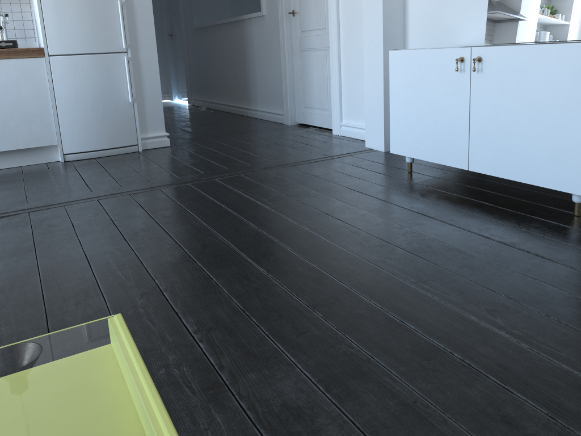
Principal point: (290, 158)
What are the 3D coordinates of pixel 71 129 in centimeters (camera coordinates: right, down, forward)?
(-171, -23, 389)

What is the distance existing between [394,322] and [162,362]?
633 millimetres

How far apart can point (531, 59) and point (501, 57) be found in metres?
0.15

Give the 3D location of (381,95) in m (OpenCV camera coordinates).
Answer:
(0.66, -0.45, 3.60)

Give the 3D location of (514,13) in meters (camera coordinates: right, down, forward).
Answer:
(1.24, -0.80, 2.76)

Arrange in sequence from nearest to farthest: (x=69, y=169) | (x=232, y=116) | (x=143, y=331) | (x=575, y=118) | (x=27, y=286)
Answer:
(x=143, y=331) → (x=27, y=286) → (x=575, y=118) → (x=69, y=169) → (x=232, y=116)

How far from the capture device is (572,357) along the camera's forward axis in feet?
3.95

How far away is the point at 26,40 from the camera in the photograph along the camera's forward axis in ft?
14.0

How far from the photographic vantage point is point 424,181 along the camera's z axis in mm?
2825

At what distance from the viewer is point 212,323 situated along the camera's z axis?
144cm

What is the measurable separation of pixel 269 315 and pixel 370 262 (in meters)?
0.49

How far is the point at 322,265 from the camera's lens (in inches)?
70.6

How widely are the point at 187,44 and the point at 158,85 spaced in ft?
12.3

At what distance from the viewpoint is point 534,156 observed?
2199 mm

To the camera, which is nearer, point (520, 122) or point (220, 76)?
point (520, 122)

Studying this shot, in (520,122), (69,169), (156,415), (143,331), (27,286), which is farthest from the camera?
(156,415)

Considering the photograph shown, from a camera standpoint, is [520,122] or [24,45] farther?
[24,45]

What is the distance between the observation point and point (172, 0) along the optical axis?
8.28 meters

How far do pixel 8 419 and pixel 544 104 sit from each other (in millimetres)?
8985

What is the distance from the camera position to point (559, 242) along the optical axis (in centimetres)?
188

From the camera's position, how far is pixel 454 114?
256cm

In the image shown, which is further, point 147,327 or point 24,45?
point 24,45

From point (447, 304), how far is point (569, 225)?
89 centimetres
